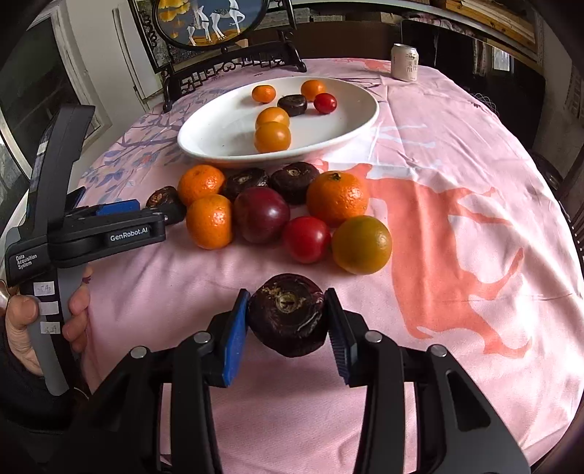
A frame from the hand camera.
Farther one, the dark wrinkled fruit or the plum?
Seen from the camera, of the dark wrinkled fruit and the plum the further one is the plum.
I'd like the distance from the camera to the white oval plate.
From the lens, the white oval plate is about 10.6in away.
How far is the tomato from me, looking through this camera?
The distance from the camera to the tomato comes out to 5.3in.
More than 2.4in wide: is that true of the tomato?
Nope
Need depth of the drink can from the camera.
The estimated depth of the drink can from the camera is 12.8in.
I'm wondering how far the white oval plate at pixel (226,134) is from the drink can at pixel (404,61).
Straight-line distance, the drink can to the white oval plate: 16.4in.
